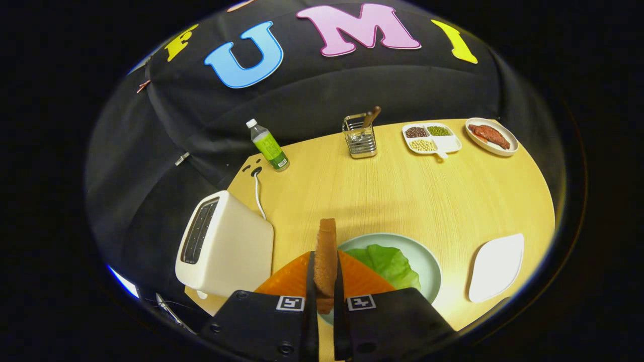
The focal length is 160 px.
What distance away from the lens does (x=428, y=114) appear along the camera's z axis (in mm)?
496

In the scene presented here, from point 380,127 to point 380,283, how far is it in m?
0.585

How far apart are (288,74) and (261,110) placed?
217 millimetres

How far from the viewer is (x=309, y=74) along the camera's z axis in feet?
1.457

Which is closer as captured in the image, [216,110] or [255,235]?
[255,235]

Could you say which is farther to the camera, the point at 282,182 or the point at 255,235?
the point at 282,182

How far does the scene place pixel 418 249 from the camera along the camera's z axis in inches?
8.69

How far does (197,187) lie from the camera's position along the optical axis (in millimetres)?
728

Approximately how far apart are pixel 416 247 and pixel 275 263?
0.907 ft

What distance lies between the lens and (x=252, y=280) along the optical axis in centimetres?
21.4

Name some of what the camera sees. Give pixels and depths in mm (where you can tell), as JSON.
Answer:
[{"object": "clear plastic bottle", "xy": [267, 145]}, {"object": "boxy cream toaster", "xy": [225, 251], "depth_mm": 192}, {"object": "round pale-green plate", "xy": [424, 261], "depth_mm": 204}, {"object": "oval dish", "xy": [491, 136]}, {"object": "smooth white leaf-shaped tray", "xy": [495, 267]}, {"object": "pale wood-grain table", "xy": [402, 196], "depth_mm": 320}]

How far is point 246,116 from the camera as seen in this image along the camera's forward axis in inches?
23.78

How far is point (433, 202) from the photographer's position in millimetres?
281

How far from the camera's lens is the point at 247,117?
60.7 cm

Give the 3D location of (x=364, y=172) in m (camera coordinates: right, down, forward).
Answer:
(0.096, -0.045, 0.411)

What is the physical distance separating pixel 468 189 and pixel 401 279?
25.8 centimetres

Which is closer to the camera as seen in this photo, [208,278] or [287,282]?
[287,282]

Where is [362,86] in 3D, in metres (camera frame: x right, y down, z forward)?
(0.125, -0.408, 0.464)
